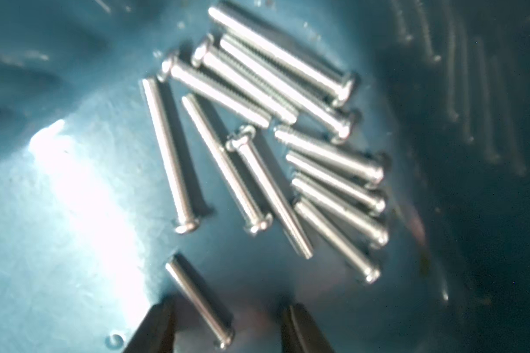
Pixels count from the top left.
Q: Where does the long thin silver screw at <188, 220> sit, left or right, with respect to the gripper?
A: Left
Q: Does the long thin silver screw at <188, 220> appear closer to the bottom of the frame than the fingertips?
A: No
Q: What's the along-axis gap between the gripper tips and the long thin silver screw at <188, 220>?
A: 0.9 centimeters
